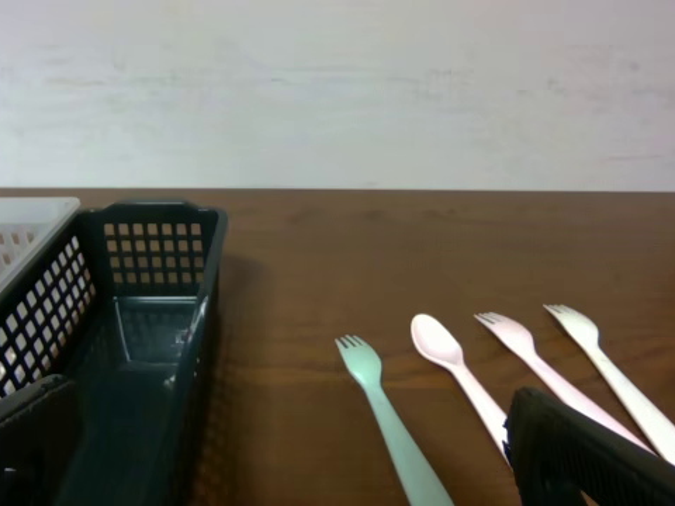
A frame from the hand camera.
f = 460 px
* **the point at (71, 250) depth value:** 33.0cm
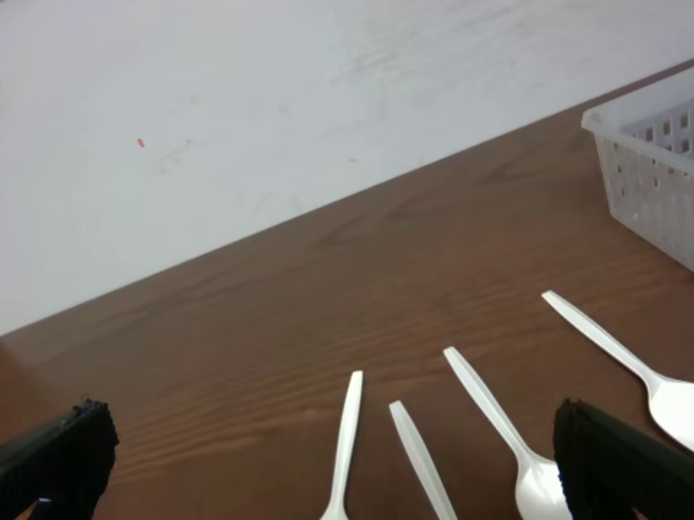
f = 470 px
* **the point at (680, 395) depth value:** 24.2cm
